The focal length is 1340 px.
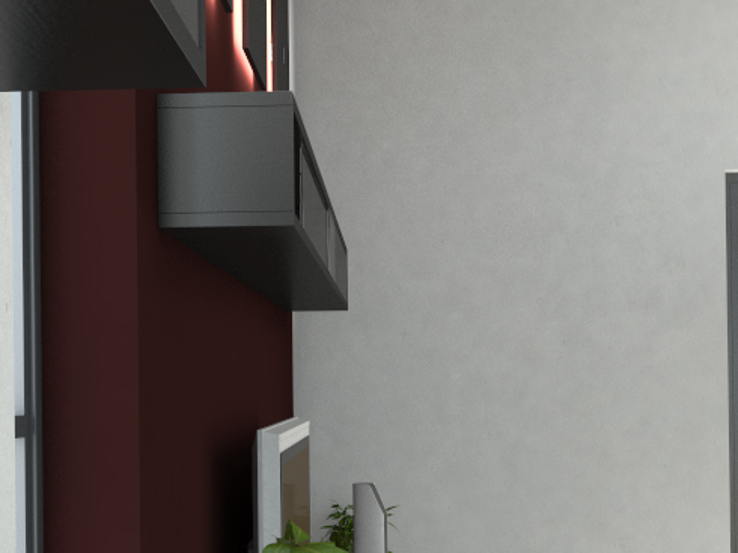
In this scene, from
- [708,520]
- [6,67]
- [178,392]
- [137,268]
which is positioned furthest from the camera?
[708,520]

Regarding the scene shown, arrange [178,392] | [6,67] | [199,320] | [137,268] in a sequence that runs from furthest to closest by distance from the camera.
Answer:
[199,320], [178,392], [137,268], [6,67]

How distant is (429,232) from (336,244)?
1.69 metres

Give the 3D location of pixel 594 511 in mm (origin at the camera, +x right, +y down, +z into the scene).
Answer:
(1166, 1217, 6874)

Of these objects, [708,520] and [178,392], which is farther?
[708,520]

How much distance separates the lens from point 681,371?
6.92 m

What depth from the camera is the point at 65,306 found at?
8.98 ft

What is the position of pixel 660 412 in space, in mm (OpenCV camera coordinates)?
(1506, 703, 6908)

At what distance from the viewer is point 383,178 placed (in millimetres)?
7028

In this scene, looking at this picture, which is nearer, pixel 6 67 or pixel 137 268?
pixel 6 67

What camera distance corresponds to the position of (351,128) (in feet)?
23.1

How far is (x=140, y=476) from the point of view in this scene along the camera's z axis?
8.92ft

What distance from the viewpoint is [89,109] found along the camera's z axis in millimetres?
2766

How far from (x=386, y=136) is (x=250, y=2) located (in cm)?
249

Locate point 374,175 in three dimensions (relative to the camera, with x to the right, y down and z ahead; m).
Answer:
(0.03, -0.52, 7.03)

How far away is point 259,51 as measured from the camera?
4.91 m

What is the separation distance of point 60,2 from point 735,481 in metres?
6.28

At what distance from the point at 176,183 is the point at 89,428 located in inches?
24.1

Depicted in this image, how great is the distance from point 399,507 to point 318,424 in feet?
1.98

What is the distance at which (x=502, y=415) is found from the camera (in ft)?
22.7

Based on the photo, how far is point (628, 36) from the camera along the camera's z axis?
706cm

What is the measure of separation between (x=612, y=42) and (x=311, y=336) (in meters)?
2.18

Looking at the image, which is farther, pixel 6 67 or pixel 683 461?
pixel 683 461
